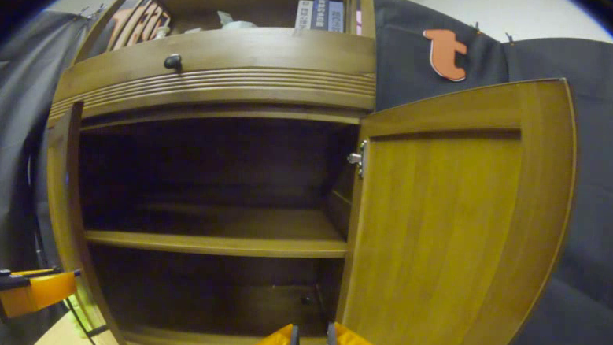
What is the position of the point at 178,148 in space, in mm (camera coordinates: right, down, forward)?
(-287, -74, 521)

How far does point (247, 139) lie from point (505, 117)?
49.7 centimetres

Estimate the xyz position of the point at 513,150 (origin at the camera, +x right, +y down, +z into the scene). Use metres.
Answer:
(0.103, -0.020, 0.097)

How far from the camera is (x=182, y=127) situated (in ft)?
1.69

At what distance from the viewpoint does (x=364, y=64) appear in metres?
0.30

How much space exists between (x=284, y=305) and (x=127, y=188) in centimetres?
48.4

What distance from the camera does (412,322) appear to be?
0.494 feet

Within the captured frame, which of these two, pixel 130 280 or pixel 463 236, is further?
pixel 130 280

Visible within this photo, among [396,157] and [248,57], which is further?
[248,57]

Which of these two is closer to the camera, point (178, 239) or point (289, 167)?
point (178, 239)

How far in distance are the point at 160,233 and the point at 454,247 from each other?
0.38 metres

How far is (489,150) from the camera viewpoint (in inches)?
4.52

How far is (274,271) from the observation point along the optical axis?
23.74 inches

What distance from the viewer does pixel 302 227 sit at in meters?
0.42

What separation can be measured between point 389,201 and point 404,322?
0.12m

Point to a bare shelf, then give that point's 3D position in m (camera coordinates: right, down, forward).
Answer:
(219,242), at (-0.126, 0.108, 0.331)

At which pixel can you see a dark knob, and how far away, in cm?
[172, 61], 24.9 cm

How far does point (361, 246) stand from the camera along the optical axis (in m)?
0.28

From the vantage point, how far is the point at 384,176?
0.24m
